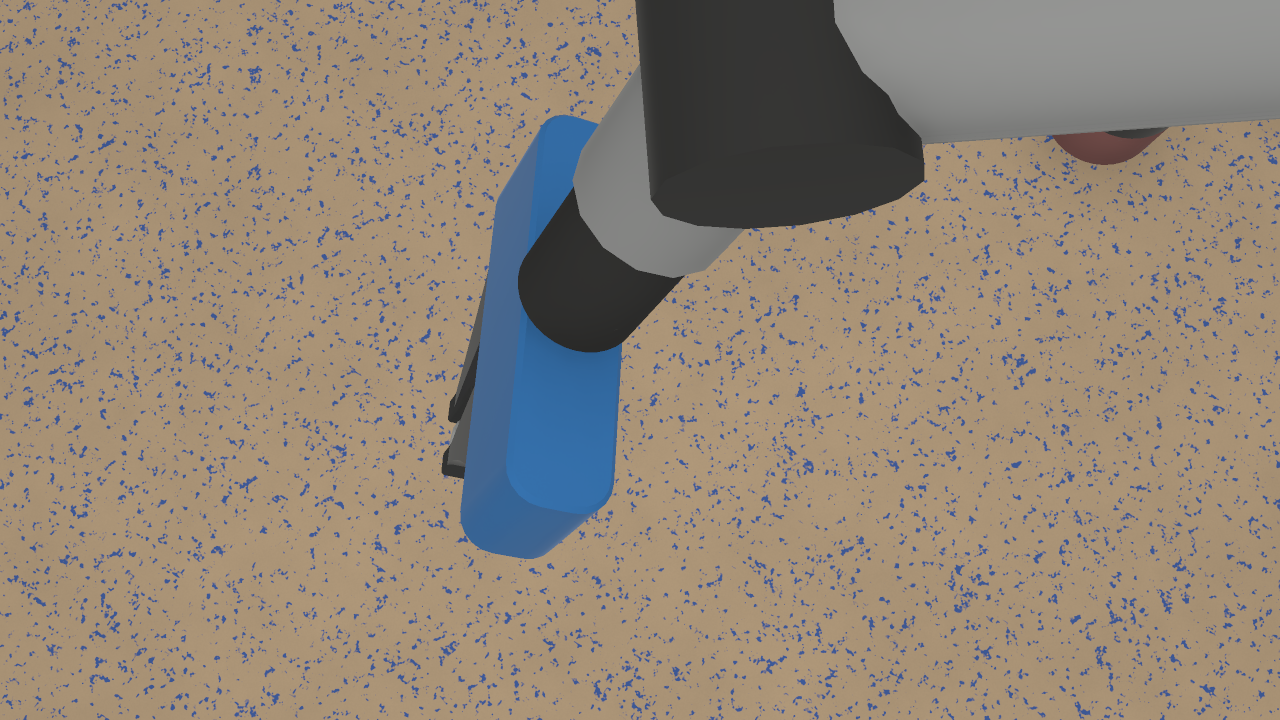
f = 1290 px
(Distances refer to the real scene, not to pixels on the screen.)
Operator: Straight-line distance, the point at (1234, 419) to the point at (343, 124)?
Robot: The distance separating the point at (1234, 419) and the point at (343, 124) is roughly 18.9in.
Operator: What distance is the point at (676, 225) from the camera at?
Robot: Seen from the camera, the point at (676, 225) lies at a depth of 13.1in.
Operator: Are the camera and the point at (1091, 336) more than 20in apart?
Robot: yep
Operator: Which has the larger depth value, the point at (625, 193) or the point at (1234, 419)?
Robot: Looking at the point at (625, 193) and the point at (1234, 419), the one further back is the point at (1234, 419).
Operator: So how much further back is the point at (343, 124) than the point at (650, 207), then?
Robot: The offset in depth of the point at (343, 124) relative to the point at (650, 207) is 13.6in.
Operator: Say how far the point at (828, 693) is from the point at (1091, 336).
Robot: The point at (1091, 336) lies at a distance from the point at (828, 693) of about 8.8in.
